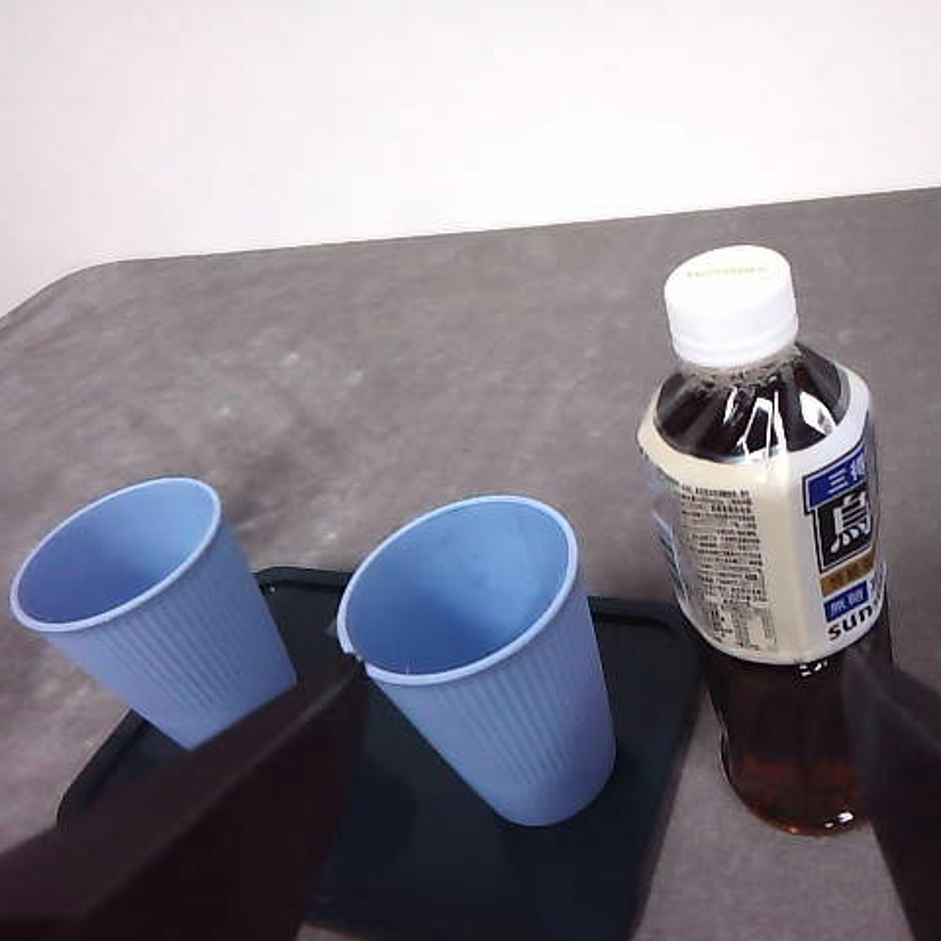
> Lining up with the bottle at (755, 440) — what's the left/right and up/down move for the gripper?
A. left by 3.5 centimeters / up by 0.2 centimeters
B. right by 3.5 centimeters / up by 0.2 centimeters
B
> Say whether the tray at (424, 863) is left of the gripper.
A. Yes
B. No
A
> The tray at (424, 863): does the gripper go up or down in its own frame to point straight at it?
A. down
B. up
A
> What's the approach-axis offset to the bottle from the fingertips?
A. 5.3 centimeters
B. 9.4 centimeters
B
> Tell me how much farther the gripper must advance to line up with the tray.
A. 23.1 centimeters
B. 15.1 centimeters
B
